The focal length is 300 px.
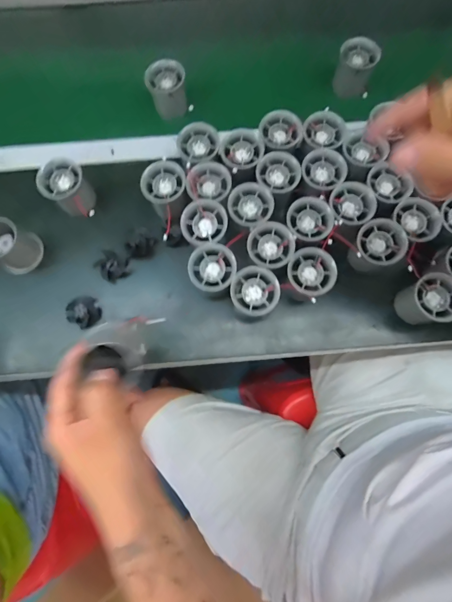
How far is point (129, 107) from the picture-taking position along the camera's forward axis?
0.664m

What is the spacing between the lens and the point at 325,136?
1.314ft

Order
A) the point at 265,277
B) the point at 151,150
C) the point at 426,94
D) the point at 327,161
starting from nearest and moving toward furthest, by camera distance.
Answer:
1. the point at 426,94
2. the point at 265,277
3. the point at 327,161
4. the point at 151,150

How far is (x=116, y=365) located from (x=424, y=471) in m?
0.312

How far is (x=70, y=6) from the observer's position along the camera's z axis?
55.6cm

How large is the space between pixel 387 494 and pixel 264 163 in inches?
15.72

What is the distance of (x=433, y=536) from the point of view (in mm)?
232

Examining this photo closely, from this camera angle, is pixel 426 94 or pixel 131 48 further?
pixel 131 48

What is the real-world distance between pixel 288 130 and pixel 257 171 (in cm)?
8.0

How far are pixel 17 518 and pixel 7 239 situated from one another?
0.436m

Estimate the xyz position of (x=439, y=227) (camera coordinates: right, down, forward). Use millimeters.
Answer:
(263, -91, 367)

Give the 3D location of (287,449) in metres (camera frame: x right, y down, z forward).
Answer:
(0.105, 0.254, 0.507)

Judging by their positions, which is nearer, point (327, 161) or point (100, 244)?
point (327, 161)

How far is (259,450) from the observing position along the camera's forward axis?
0.502 metres

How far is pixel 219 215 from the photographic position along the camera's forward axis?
0.369 metres

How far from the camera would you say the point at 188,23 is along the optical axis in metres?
0.627

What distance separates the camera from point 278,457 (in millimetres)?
498

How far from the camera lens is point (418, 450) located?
0.325 m

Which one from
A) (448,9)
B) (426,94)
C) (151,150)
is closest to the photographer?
(426,94)

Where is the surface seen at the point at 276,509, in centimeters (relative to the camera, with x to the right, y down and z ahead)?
(7.7, 31.8, 45.2)

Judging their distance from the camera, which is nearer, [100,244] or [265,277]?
[265,277]

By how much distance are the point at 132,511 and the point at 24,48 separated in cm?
80.8

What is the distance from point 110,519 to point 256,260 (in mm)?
284
